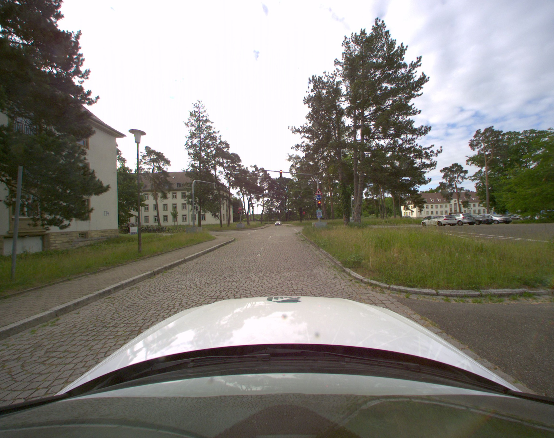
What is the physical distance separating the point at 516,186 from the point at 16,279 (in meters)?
39.1

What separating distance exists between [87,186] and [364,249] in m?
12.3

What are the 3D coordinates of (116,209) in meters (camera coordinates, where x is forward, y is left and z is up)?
(23.93, 18.93, 0.90)

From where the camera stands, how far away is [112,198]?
23.4 meters

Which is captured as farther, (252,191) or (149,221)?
(149,221)

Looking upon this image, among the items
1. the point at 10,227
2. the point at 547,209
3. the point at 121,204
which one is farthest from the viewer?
the point at 121,204

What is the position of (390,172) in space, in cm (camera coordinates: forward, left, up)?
(2308, -1223, 503)

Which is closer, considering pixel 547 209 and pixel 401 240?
pixel 401 240

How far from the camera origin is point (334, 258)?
810cm

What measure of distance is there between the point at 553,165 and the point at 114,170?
48.4 metres

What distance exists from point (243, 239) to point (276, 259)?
10.4 m

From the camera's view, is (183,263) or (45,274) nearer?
(45,274)

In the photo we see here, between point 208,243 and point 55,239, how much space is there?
47.5 ft

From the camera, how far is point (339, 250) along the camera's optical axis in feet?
27.1

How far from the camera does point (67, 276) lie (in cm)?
571

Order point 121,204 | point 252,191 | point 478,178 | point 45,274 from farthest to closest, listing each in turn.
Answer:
point 478,178 → point 252,191 → point 121,204 → point 45,274

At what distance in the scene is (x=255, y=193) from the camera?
4314 cm

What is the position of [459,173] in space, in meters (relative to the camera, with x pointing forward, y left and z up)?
(79.79, -68.82, 16.86)

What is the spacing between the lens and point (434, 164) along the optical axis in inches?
822

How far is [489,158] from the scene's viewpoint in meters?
51.5

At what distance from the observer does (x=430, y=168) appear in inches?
820

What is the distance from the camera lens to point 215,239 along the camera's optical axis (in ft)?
57.7

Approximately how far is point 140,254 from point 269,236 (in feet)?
38.9
